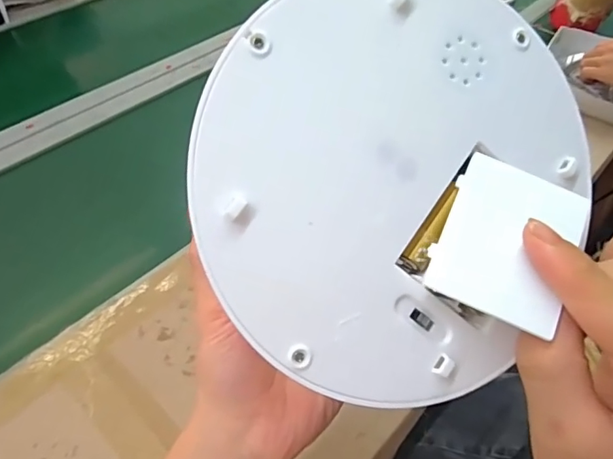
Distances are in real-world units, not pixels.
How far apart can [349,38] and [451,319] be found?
0.107 metres

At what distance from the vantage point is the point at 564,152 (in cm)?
19.0

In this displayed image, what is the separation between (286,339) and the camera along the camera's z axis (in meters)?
0.162

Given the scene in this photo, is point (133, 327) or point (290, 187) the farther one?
point (133, 327)

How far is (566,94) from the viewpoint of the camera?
7.49 inches

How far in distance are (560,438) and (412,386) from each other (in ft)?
0.176

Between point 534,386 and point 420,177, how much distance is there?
84 millimetres

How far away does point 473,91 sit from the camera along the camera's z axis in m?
0.178

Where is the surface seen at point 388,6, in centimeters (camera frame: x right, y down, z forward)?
(2.8, -7.7, 16.7)

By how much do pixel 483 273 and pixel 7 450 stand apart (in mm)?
499

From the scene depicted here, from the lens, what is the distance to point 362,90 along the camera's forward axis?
6.60 inches

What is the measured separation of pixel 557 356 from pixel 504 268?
3.4 centimetres

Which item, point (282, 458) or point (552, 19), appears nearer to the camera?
point (282, 458)

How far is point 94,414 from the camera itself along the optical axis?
1.647 feet

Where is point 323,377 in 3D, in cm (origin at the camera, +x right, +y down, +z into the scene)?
(0.6, 5.0, 16.5)

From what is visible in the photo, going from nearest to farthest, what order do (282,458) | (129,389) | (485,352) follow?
(485,352) < (282,458) < (129,389)

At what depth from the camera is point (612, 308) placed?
14.8 centimetres

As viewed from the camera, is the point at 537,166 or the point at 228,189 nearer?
the point at 228,189

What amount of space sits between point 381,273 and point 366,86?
6.5 cm

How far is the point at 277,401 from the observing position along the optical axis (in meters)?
0.260

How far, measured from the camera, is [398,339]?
0.173m

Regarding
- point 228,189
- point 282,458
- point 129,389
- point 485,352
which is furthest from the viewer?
point 129,389

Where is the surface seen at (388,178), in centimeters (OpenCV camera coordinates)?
(2.9, -1.8, 16.9)
